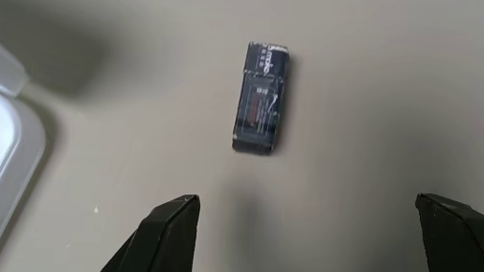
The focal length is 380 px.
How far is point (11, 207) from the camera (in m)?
0.149
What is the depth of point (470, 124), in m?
0.157
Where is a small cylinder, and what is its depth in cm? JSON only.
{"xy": [260, 110], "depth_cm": 14.8}
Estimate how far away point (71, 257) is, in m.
0.153
